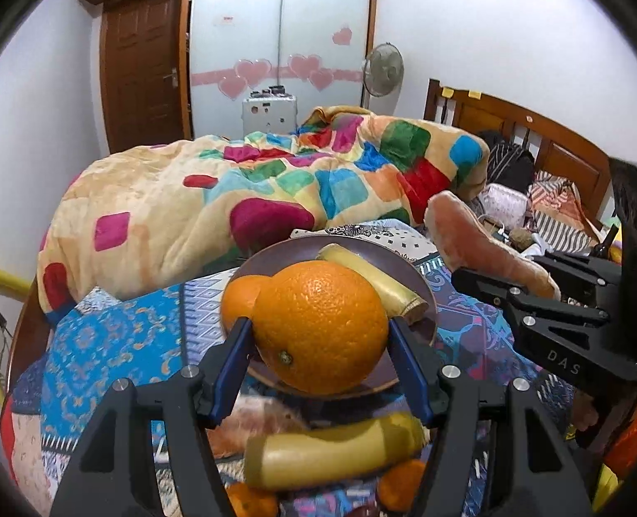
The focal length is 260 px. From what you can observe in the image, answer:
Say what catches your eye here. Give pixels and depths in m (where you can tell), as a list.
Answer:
- dark round fruit [362, 516]
- pinkish slice [254, 423]: 0.137 m
- dark round plate [399, 270]: 0.258 m
- patterned cloth [113, 332]: 0.193 m

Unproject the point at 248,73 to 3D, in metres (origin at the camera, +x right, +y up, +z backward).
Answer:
(-0.526, 1.379, -1.478)

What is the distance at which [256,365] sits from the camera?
0.558ft

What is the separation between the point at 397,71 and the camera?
1372mm

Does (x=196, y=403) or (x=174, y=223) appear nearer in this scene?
(x=196, y=403)

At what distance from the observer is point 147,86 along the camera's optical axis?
1550mm

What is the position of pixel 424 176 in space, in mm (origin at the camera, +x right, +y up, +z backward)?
(267, 206, -579)

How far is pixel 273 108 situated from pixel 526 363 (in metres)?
1.71

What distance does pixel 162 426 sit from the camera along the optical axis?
5.32 inches

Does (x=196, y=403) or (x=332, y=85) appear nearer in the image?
(x=196, y=403)

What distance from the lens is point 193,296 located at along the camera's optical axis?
0.24m

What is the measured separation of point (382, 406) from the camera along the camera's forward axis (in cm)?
16.1

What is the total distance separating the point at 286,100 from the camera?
1402mm

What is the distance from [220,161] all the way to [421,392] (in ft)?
2.52

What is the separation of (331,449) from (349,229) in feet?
0.97

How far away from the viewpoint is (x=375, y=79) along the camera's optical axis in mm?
1364

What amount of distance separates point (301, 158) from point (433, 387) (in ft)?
2.26

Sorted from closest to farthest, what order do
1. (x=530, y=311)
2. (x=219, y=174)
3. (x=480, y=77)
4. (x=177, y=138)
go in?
(x=530, y=311), (x=219, y=174), (x=480, y=77), (x=177, y=138)
